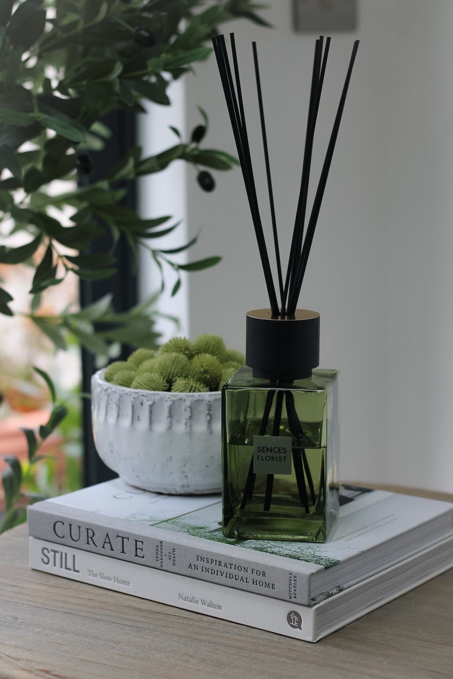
What depth does the camera see the reed diffuser at <280, 359> at?
Answer:
886 mm
What depth does the camera see the white ceramic bowl at <159, 437> at?
Answer:
992 mm
What depth does the camera see the black reed stick at <243, 155> at?
Answer:
896 mm
What depth does the camera see the black diffuser cap at <282, 344> at?
Answer:
884 mm
